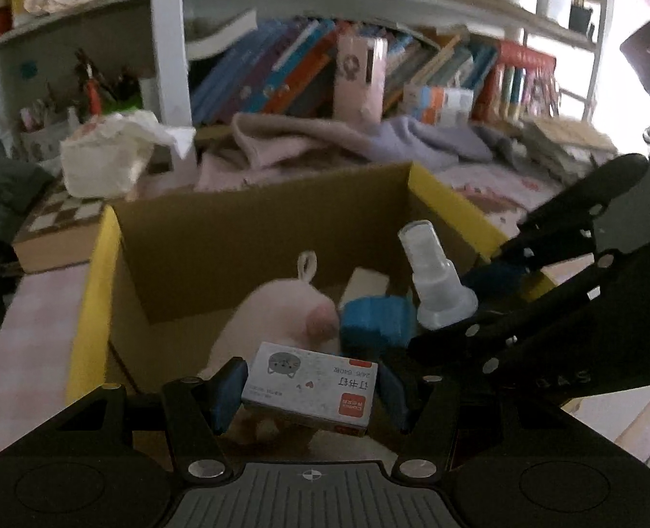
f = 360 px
Camera distance of the chessboard near 57,218? -> Around 32.4 centimetres
Now determine: the open cardboard box near 264,218 or the pink-grey cloth near 337,141, which is farther from the camera? -> The pink-grey cloth
The bookshelf near 313,64 and point 313,341: which one is nearer to the camera? -> Point 313,341
Along the viewing direction, how far away is the tissue box near 105,160? -> Around 32.9 centimetres
Find the depth of the pink plush toy near 274,325. -> Around 19.9 centimetres
what's the real distance the pink-grey cloth near 337,141 to the open cardboard box near 264,218 -> Around 28.3 centimetres
how far between the bookshelf near 313,64 and the tissue box near 105,160 -> Around 39.6 centimetres
Of point 161,337 and point 308,77, which sits deeper in the scene? -> Point 308,77
